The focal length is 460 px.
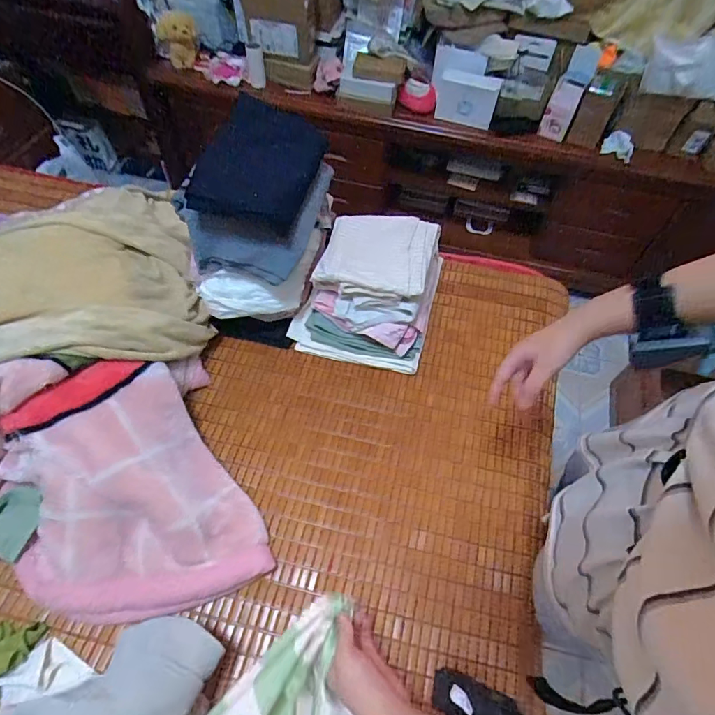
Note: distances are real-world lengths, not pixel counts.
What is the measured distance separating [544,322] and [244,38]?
1.243 metres

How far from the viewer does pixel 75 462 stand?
666 millimetres

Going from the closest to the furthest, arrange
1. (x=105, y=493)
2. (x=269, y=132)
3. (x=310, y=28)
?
(x=105, y=493) < (x=310, y=28) < (x=269, y=132)

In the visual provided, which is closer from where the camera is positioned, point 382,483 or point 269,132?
point 382,483

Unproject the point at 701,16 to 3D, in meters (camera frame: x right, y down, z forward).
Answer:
(0.843, -0.833, 1.103)

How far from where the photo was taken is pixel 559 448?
1.418 m

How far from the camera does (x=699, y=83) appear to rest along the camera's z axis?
1117 millimetres

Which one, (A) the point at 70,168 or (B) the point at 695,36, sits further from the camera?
(A) the point at 70,168

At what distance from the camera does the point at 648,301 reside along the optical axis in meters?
0.457

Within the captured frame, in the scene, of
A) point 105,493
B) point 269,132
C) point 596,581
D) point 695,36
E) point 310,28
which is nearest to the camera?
point 596,581

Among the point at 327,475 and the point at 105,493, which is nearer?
the point at 105,493

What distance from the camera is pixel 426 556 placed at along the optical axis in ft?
2.366

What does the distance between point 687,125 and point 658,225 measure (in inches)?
11.79

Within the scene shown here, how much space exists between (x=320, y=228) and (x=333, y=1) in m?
0.826

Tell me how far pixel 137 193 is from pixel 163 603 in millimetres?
834

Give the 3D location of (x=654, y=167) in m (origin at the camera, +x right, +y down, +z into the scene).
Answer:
(0.820, -0.523, 1.241)

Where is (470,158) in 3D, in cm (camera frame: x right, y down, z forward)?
(35.9, -62.5, 143.4)

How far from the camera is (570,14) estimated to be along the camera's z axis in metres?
1.187

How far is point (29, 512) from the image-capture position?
2.303 ft

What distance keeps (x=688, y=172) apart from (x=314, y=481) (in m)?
1.285

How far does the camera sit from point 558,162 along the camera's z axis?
1.330 metres

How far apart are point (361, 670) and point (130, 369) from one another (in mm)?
549

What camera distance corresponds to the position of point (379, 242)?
2.887 feet
